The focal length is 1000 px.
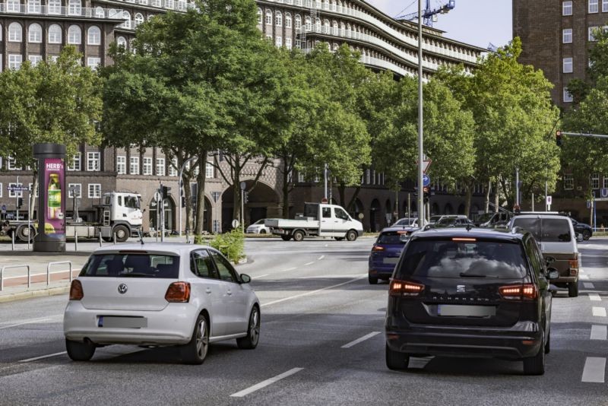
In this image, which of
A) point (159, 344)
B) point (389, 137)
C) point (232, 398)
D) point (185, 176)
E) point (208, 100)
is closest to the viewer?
point (232, 398)

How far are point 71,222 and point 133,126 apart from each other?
1348 cm

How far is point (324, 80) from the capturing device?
247 feet

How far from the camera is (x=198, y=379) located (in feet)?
32.4

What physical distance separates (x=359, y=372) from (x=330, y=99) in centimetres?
6692

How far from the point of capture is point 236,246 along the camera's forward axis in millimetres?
36344

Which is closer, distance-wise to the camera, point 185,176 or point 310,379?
point 310,379

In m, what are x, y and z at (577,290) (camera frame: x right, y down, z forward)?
(6.04, 1.93, 22.03)

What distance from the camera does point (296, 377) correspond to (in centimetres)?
1001

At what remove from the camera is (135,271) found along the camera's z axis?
10.9 m

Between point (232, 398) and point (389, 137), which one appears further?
point (389, 137)

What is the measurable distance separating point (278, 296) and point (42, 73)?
46366 mm

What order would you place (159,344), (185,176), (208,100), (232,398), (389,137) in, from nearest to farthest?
1. (232,398)
2. (159,344)
3. (208,100)
4. (185,176)
5. (389,137)

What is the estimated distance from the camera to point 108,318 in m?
10.7

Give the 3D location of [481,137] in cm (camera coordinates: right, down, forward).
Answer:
(1394, -517, 7825)

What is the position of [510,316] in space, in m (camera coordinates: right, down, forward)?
(2.03, 1.12, 9.82)

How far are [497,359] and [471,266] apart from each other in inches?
89.0

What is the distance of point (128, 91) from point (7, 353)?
98.6 ft

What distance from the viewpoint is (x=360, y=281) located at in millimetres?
27531

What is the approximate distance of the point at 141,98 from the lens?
41188mm

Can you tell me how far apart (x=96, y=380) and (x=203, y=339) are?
64.9 inches

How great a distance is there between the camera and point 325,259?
3962 centimetres

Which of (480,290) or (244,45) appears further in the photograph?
(244,45)
